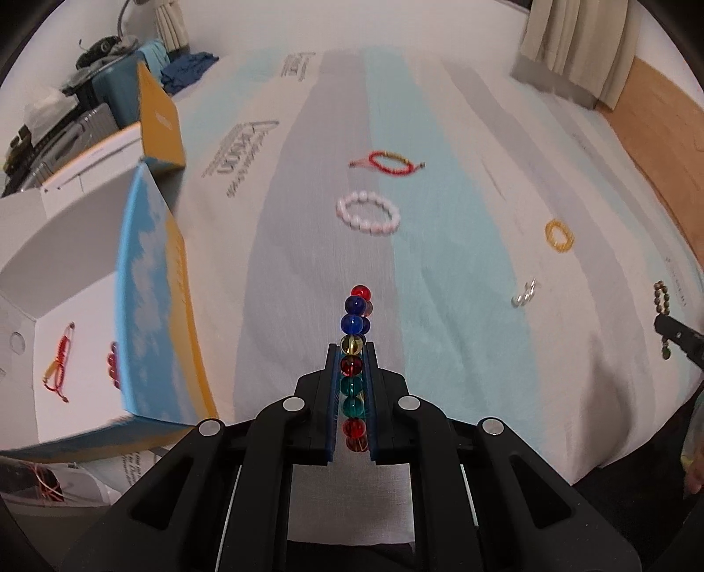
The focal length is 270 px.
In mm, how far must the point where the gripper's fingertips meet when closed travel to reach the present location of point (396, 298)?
130

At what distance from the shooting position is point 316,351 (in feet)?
0.724

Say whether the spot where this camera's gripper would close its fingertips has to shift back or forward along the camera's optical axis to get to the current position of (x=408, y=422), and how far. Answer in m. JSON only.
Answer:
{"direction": "back", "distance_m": 0.061}

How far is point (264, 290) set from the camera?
0.809 feet

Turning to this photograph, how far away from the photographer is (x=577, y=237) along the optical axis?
31.7 centimetres

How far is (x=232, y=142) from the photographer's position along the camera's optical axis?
1.326 feet

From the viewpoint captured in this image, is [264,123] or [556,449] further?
[264,123]

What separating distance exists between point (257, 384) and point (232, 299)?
0.085 metres

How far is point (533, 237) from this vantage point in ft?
1.002

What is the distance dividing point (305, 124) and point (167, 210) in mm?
326

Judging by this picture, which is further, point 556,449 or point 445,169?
point 445,169

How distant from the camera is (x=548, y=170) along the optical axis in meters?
0.424

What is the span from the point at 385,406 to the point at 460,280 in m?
0.216

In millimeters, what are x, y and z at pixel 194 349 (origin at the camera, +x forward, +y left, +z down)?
(205, 137, 53)

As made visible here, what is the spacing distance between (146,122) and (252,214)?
173 mm

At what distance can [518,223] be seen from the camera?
317 millimetres

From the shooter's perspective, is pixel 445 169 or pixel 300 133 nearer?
pixel 445 169

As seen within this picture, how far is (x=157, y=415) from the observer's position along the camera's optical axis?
0.339 ft

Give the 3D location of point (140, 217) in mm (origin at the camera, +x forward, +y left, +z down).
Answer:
(159, 165, -56)

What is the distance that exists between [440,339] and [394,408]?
17.1cm

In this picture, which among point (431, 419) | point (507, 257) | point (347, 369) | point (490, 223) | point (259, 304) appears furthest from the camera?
point (490, 223)

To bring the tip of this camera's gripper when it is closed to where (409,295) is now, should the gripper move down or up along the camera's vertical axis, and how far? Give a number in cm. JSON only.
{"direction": "up", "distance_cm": 2.8}

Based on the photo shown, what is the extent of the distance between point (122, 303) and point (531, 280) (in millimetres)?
376

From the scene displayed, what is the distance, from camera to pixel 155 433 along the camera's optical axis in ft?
0.365

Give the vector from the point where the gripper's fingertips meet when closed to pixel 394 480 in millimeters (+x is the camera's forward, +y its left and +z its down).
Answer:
(39, -34, 114)

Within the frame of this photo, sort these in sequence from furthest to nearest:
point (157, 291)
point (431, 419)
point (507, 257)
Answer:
point (507, 257) → point (157, 291) → point (431, 419)

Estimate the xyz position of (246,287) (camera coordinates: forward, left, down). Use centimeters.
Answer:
(24.7, 10.1, -0.1)
